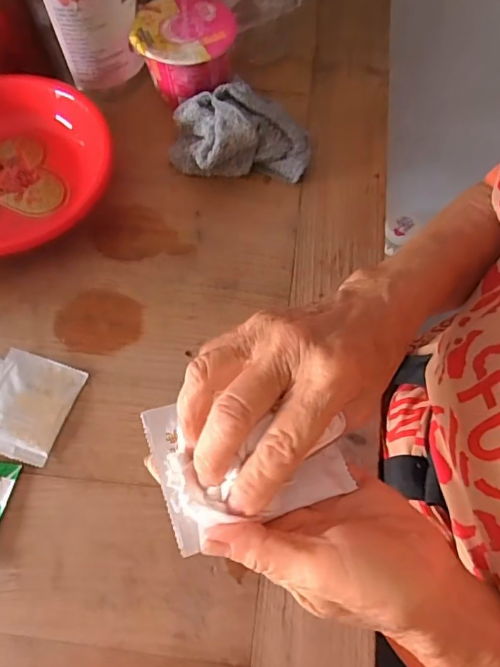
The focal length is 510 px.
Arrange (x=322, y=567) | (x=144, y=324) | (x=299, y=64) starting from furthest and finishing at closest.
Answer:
(x=299, y=64), (x=144, y=324), (x=322, y=567)

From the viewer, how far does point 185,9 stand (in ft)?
1.596

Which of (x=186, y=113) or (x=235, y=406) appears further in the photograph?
(x=186, y=113)

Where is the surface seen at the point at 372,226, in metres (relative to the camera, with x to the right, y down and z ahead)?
(0.112, -0.098, 0.461)

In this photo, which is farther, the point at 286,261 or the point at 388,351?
the point at 286,261

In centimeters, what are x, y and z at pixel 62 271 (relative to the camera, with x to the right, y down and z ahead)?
(-16.6, -5.4, 44.8)

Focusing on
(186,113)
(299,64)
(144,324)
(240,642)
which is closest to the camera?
(240,642)

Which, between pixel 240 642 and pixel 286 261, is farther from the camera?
pixel 286 261

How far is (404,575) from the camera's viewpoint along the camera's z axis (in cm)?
21.9

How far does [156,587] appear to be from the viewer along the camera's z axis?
358 mm

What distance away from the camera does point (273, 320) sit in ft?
0.816

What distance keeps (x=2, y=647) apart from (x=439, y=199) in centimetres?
103.2

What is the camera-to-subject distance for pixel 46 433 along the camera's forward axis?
0.389m

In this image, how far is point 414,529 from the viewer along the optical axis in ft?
0.800

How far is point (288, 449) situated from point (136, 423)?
20.9 cm

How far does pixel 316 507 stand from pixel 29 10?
50.2cm

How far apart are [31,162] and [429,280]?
0.388 metres

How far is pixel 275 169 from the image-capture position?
486 millimetres

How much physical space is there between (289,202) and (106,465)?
28.5 centimetres

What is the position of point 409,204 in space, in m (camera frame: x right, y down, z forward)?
(0.333, -0.270, 1.050)

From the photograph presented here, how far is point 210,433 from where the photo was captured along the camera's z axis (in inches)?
8.91

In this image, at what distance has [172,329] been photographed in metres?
0.426

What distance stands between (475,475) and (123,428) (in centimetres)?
25.3
